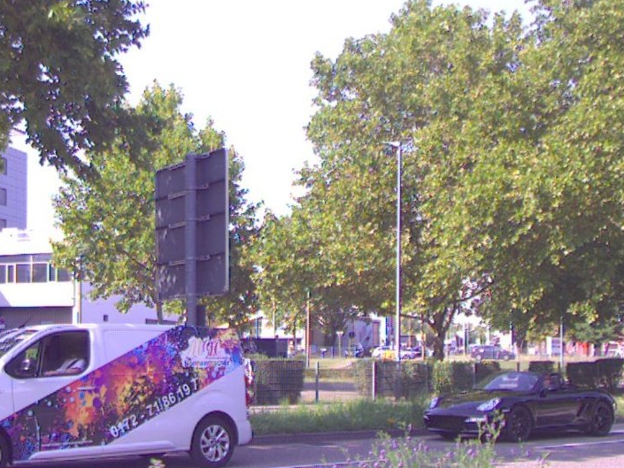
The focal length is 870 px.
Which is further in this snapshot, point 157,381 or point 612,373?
point 612,373

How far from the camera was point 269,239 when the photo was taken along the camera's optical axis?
3527 cm

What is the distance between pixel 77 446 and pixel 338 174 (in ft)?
82.2

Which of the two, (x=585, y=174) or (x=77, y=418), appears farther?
(x=585, y=174)

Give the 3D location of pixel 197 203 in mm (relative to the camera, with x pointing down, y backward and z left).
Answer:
(-559, -16853, 2236)

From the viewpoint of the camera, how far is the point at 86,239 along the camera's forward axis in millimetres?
38219

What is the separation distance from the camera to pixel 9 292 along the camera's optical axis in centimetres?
7271

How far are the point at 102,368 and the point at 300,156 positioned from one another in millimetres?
26055

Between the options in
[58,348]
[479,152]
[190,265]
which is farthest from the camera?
[479,152]

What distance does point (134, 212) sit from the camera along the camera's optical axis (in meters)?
37.3

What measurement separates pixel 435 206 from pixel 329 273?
15.4ft

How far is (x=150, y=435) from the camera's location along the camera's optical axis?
35.5ft

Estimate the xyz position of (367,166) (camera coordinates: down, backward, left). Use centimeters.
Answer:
(-237, -3379, -193)

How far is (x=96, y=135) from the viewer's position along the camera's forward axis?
54.8 ft

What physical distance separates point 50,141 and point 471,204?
50.5ft

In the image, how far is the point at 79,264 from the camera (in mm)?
39954

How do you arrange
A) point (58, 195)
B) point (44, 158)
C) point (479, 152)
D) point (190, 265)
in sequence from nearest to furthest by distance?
point (44, 158), point (190, 265), point (479, 152), point (58, 195)

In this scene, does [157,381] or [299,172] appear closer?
[157,381]

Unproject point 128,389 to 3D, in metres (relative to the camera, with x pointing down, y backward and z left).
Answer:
(1.87, -10.71, 2.31)

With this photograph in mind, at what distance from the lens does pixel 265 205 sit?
3586cm

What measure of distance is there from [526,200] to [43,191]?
20.7 metres

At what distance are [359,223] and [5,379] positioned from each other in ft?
80.1

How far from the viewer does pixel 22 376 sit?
387 inches
